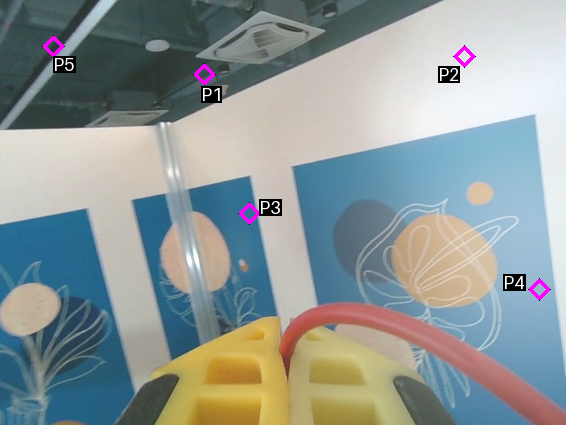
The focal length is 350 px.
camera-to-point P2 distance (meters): 0.490
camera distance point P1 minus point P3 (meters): 3.235
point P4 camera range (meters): 0.483
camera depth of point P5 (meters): 2.590
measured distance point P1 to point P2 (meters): 4.007
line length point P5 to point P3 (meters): 2.713
